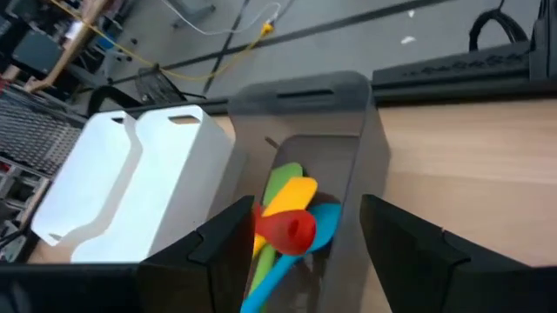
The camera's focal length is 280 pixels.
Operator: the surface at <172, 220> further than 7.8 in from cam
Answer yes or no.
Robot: Yes
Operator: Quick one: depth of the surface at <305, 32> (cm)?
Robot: 185.5 cm or so.
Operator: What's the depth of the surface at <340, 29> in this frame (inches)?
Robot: 65.7 in.
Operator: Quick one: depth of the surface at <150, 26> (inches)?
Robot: Approximately 150.7 in.
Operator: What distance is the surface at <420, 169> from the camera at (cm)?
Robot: It's about 22.5 cm away.
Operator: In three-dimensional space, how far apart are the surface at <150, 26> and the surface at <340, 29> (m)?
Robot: I get 3.218 m.
